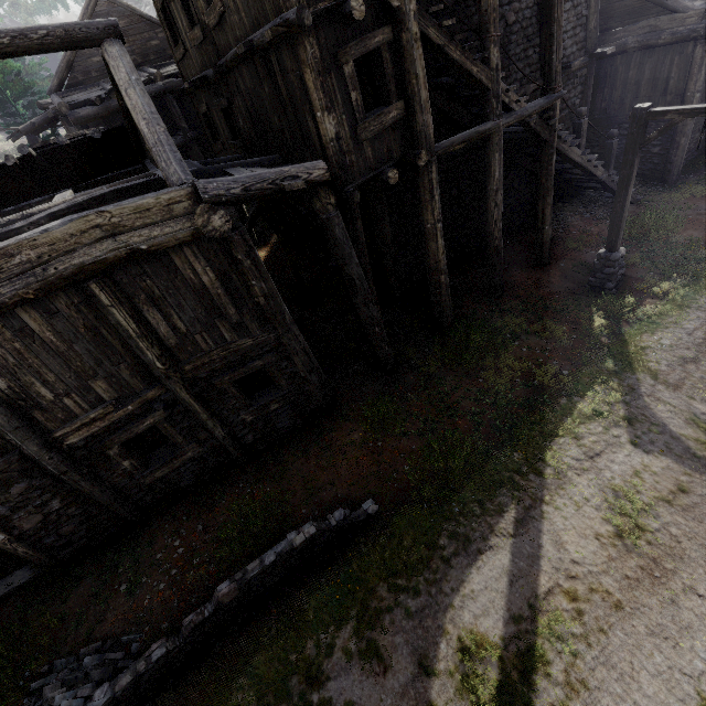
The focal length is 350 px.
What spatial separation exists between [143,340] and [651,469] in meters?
9.51

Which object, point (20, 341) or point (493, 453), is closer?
point (20, 341)

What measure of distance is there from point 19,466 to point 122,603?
315 centimetres

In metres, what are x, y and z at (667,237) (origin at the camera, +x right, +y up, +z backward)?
(10.89, 3.99, -12.20)

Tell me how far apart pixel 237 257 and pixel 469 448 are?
19.6 feet

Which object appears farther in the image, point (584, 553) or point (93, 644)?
point (93, 644)

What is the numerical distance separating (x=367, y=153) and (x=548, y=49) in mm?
5977

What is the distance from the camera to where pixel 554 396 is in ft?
27.2

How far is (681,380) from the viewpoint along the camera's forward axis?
774 centimetres

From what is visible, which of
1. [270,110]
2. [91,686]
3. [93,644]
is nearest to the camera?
[91,686]

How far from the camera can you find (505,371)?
9250 millimetres

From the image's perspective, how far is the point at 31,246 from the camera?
5180mm

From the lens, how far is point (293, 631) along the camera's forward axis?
567 centimetres

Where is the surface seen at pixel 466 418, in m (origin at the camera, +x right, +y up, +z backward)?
(2.67, -1.55, -8.34)

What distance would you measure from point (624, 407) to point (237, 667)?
8688 millimetres

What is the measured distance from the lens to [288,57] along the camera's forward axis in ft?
21.8

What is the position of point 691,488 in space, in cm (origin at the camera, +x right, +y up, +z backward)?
(581, -232, -607)

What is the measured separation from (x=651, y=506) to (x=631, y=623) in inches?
78.7

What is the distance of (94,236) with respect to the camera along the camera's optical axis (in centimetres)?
550

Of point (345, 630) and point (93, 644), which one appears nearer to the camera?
point (345, 630)

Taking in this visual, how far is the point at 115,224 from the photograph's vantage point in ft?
18.3

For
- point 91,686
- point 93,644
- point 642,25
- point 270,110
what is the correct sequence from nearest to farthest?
point 91,686
point 93,644
point 270,110
point 642,25

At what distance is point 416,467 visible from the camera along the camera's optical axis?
7.60 m
